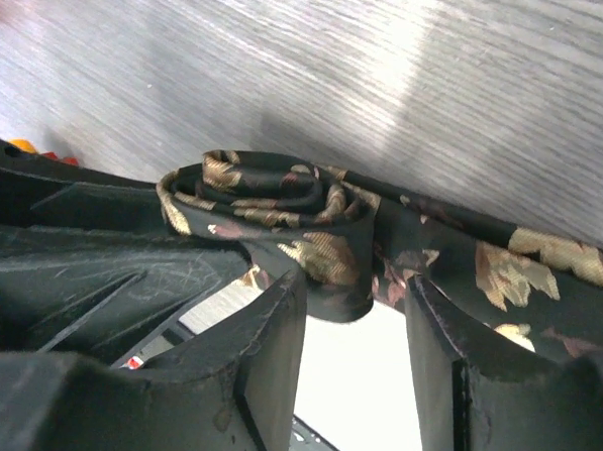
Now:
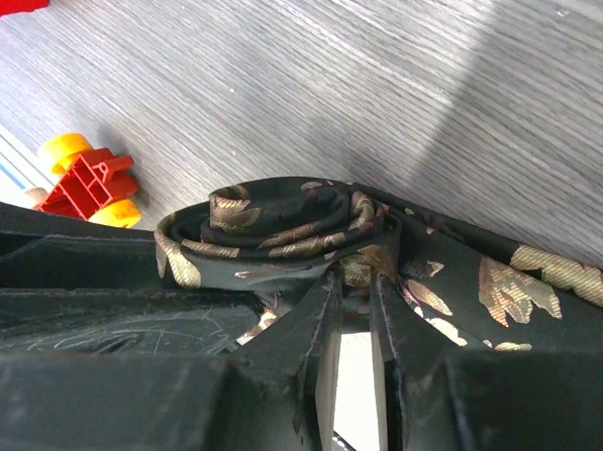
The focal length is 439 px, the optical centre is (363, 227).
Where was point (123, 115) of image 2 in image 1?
[64, 119]
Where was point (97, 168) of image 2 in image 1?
hidden
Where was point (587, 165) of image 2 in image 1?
[422, 119]
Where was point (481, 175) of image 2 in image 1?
[349, 138]
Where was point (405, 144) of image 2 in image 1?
[289, 118]
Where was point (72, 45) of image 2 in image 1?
[11, 57]
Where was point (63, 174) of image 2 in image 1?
hidden
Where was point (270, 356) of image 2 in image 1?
on the gripper
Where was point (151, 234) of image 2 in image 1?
moved
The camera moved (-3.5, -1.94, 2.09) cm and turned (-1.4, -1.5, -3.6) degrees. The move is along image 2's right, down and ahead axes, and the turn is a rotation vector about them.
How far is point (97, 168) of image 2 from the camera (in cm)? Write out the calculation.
In image 1: hidden, so can't triangulate
Depth ≈ 25.1 cm
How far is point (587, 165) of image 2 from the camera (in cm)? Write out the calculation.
In image 1: (422, 119)
Lens distortion: small
Corrected for the turn = (422, 119) rotated by (1.4, 1.5, 3.6) degrees = (441, 111)
Parallax in x = 441 − 587 = -146 px
Pixels from centre = 441 − 363 = 78 px
Depth = (focal length × move right − pixels from centre × move ahead) ÷ parallax = (439 × (-3.5) − 78 × 2.09) ÷ (-146) = (-1536.5 − 163.02) ÷ (-146) = -1699.52 ÷ (-146) = 11.6 cm
